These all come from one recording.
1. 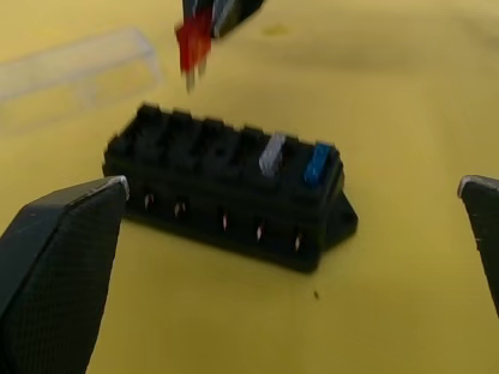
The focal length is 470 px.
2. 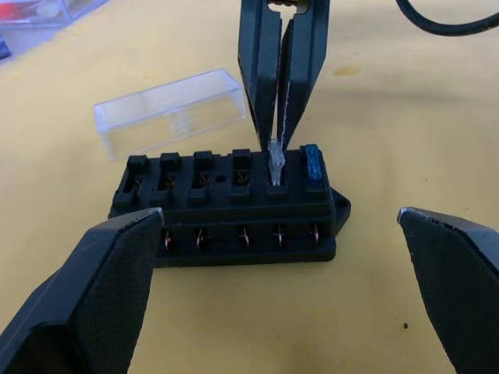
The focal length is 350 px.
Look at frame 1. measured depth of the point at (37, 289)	0.06 m
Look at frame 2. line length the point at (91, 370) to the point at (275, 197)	0.09 m
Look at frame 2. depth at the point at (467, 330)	0.07 m
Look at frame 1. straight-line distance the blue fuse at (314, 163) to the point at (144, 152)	0.06 m
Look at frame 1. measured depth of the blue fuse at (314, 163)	0.17 m
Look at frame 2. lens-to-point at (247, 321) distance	0.13 m
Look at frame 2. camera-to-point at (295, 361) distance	0.11 m
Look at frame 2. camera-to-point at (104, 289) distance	0.07 m
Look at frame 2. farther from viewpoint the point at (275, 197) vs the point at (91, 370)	The point at (275, 197)
